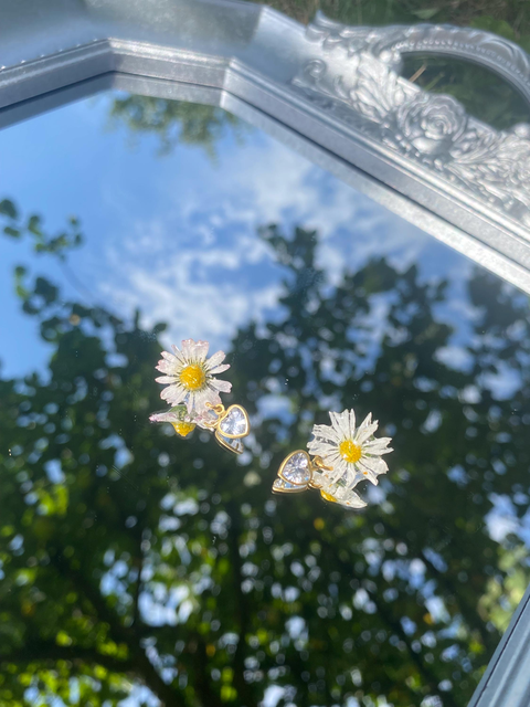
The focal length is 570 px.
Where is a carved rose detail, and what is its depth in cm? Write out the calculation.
Pixel: (430, 124)
Endpoints: (391, 123), (466, 120)
Size in the image = √((466 − 391)² + (123 − 120)²) = 75 px
Physical size ≈ 1.8 cm
Distance = focal length × physical size ÷ size in the image = 570 × 1.8 ÷ 75 = 13.7 cm
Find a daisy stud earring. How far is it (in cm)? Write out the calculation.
Pixel: (336, 461)
Endpoints: (273, 491), (389, 438)
Size in the image = √((389 − 273)² + (491 − 438)²) = 128 px
Physical size ≈ 2.6 cm
Distance = focal length × physical size ÷ size in the image = 570 × 2.6 ÷ 128 = 11.6 cm
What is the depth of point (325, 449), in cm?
11.7
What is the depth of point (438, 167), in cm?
13.9
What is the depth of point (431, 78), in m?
0.14
